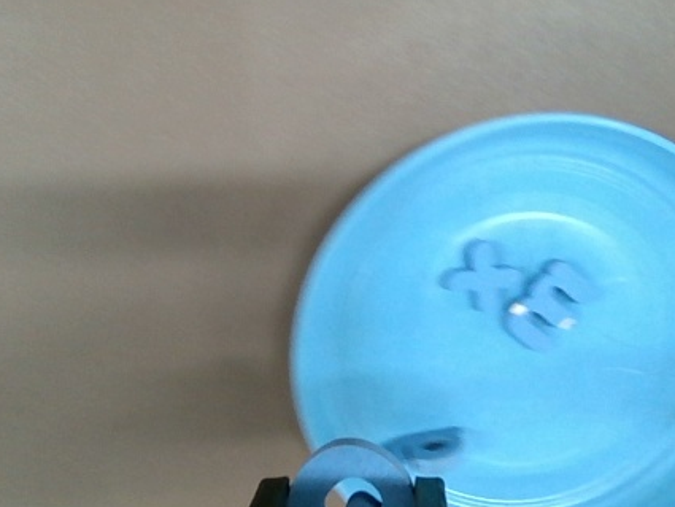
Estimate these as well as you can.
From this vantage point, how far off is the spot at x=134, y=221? about 26.2 centimeters
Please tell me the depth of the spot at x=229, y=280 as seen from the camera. about 26.4 centimeters
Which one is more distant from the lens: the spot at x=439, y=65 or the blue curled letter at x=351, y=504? the spot at x=439, y=65
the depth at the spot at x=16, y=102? about 25.5 centimeters
